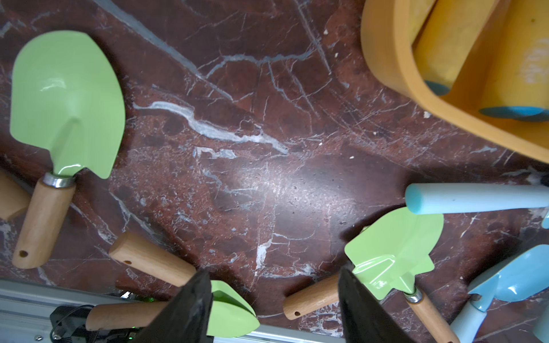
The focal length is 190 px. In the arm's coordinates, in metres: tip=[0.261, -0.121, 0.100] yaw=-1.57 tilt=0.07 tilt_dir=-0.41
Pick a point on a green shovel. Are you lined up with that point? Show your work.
Green shovel: at (67, 100)
Where the gripper would land: (270, 187)
Offset right in the image: about -0.156 m
Offset up in the image: about 0.074 m
Image right, in the arm's axes = (cos(yaw), sin(yaw)) = (cos(-1.57), sin(-1.57)) = (0.001, -1.000)
Image up, in the arm's axes = (-sin(yaw), cos(yaw)) = (1.000, 0.001)
Move = offset right * image right + offset up * image up = -0.156 * (0.001, -1.000) + 0.074 * (1.000, 0.001) = (0.074, 0.156) m
Target = tip + move = (0.261, -0.121) + (0.074, 0.156) = (0.335, 0.035) m
Length of the move = sqrt(0.074^2 + 0.156^2) = 0.173 m
Lined up (within 0.02 m)? 0.173 >= 0.02, so no
